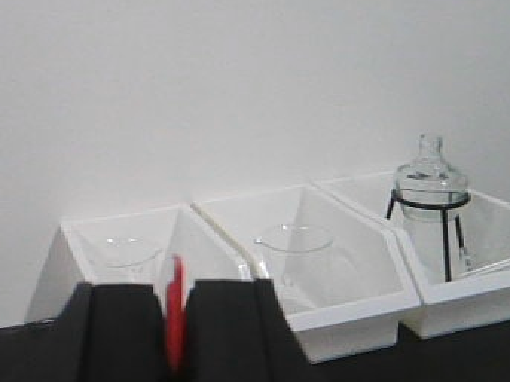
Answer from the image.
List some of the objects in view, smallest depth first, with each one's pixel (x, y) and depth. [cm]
white plastic bin: [366, 317], 70.0 cm
white plastic bin: [176, 229], 85.0 cm

